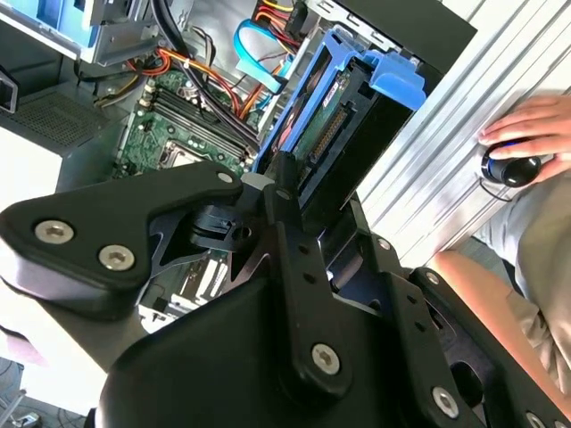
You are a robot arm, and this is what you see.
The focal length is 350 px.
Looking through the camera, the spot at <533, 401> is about 84 millimetres away.
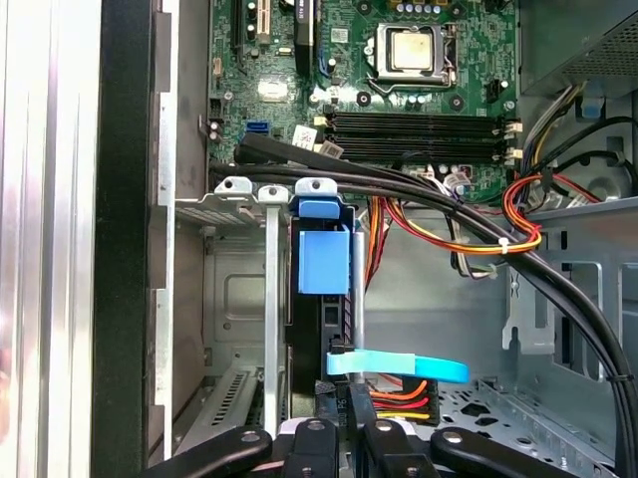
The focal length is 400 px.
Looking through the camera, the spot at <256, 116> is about 303 millimetres away.
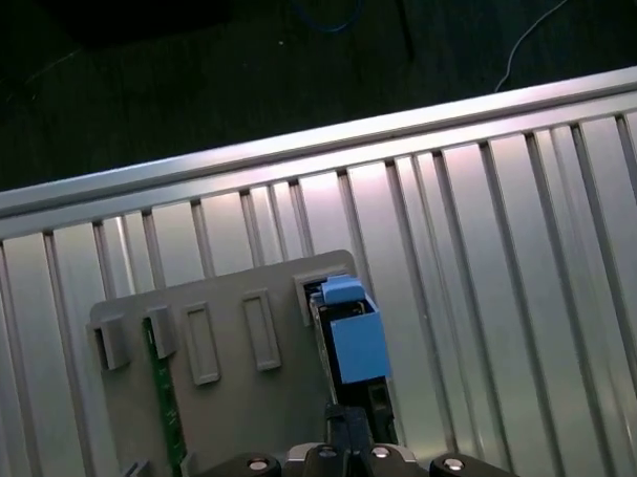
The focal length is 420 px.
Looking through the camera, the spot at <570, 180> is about 341 millimetres away.
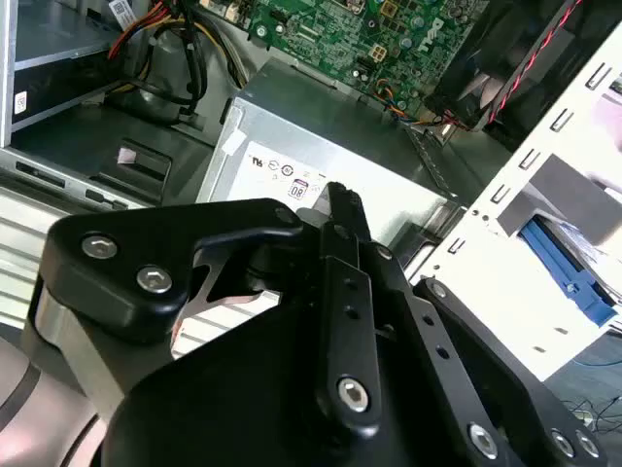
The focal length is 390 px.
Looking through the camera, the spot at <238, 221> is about 103 millimetres away.
